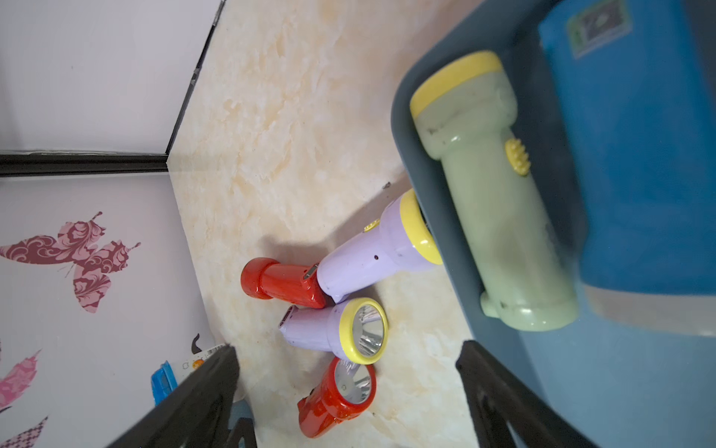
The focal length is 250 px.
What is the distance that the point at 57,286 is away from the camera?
18.24 inches

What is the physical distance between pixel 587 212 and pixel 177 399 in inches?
5.90

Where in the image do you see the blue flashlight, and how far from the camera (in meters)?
[627, 155], 0.087 meters

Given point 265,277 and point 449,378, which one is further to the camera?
point 265,277

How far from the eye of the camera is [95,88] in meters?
0.404

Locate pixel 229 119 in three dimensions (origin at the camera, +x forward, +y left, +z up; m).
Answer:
(0.373, 0.178, 0.135)

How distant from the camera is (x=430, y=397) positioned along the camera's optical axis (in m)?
0.199

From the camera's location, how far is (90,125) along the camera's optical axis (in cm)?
46.3

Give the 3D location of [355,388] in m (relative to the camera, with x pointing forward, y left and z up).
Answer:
(0.216, -0.005, -0.137)

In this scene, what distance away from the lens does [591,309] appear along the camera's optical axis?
0.412ft

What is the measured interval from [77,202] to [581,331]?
2.587ft

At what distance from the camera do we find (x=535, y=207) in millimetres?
114

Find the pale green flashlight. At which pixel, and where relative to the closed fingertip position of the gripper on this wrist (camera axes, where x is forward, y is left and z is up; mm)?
(491, 209), offset (24, -67, 54)

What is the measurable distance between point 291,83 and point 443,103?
199mm

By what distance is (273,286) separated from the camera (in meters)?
0.273

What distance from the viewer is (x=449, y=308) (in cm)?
17.9

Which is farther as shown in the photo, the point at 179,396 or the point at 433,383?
the point at 433,383

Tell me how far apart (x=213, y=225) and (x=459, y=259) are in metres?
0.458

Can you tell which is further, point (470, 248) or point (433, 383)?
point (433, 383)
